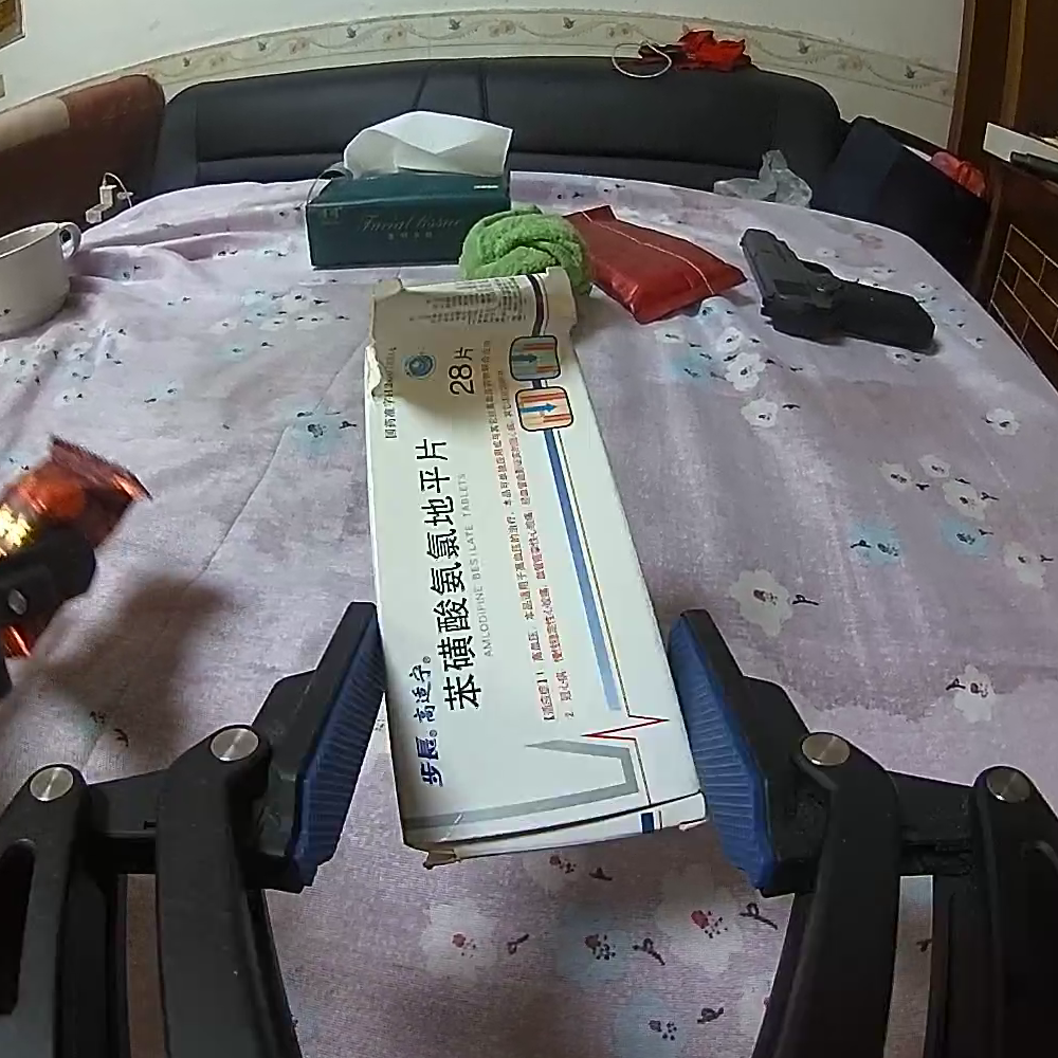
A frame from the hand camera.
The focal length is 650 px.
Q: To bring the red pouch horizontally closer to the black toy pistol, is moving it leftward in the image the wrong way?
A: yes
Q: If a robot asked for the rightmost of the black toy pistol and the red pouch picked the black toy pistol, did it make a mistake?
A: no
